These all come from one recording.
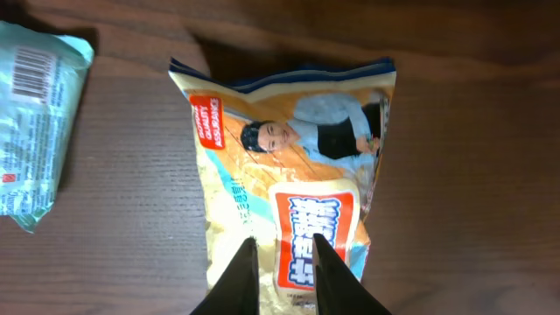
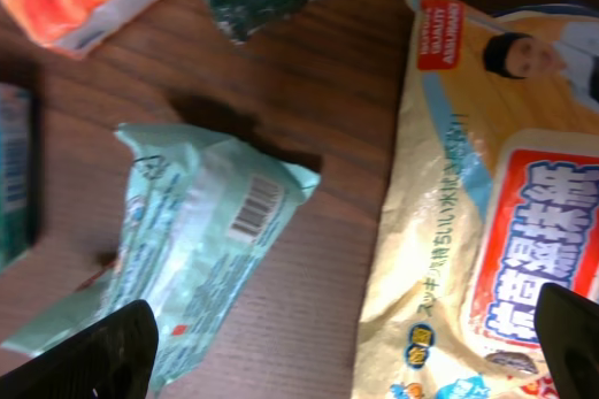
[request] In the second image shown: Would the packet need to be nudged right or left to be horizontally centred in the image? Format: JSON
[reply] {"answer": "right"}
